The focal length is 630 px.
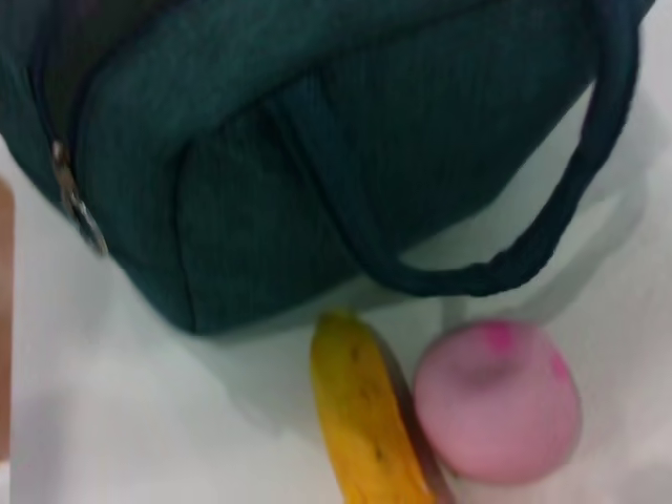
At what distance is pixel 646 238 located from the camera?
31.6 cm

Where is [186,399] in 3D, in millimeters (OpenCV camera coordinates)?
(-77, 71, 313)

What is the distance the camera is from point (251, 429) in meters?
0.305

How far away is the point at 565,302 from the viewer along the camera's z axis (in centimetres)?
30.5

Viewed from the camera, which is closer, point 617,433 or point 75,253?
point 617,433

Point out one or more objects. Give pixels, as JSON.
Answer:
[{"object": "dark bag handle", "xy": [525, 263]}]

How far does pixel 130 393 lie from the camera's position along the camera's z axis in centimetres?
31.7

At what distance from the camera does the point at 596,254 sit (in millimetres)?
314

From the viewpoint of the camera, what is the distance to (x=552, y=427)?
0.840 ft

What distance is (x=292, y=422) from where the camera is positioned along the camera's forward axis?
0.303 metres

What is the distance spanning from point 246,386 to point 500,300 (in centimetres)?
13.1

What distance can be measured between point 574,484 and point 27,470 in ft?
0.814

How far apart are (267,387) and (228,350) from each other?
3.0 cm

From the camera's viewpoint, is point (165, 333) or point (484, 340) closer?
point (484, 340)

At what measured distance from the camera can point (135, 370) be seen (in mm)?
323

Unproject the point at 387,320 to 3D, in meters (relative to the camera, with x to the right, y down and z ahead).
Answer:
(0.022, 0.033, 0.313)

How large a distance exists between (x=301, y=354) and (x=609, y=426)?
0.144m

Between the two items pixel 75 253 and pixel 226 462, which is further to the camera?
pixel 75 253
